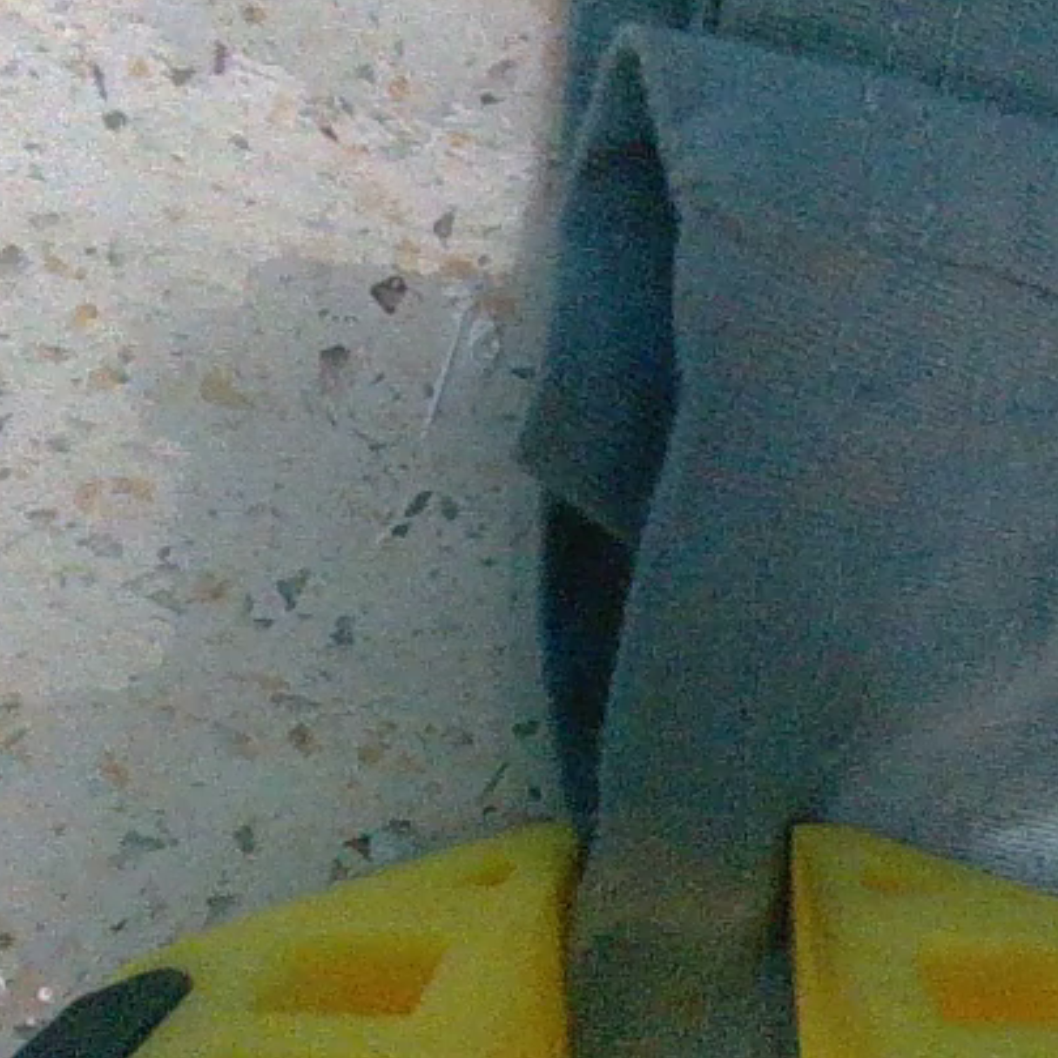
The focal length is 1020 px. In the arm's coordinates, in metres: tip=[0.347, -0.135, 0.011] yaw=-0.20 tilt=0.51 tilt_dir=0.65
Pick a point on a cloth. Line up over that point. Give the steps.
Cloth: pixel (1022, 398)
Where the gripper would land: (685, 876)
Offset right in the image ≈ 0.026 m
Offset up in the image ≈ 0.044 m
Image right, in the arm's axes = (cos(yaw), sin(yaw)) = (cos(-0.20), sin(-0.20)) = (0.980, -0.199)
Image up, in the arm's axes = (-sin(yaw), cos(yaw)) = (0.199, 0.980)
Move = offset right × image right + offset up × image up = 0.026 × (0.980, -0.199) + 0.044 × (0.199, 0.980) = (0.034, 0.038) m
Target = tip + move = (0.347, -0.135) + (0.034, 0.038) = (0.381, -0.097) m
Distance to move = √(0.034² + 0.038²) = 0.051 m
Lined up already (within 0.02 m)? 0.051 ≥ 0.02, so no
